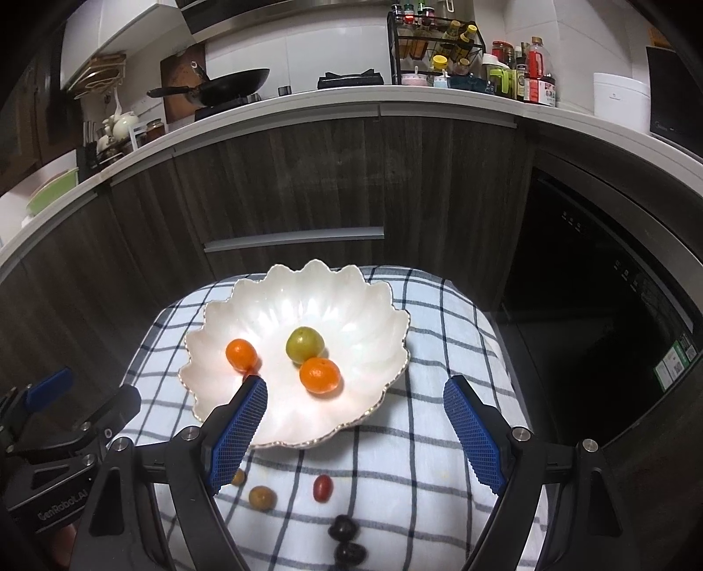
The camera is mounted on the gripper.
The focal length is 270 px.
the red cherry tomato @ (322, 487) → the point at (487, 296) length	835 millimeters.
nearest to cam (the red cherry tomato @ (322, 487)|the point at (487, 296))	The red cherry tomato @ (322, 487).
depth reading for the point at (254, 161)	600 millimeters.
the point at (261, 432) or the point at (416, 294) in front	The point at (261, 432).
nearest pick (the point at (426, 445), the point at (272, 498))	The point at (272, 498).
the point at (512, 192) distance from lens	610 millimeters.
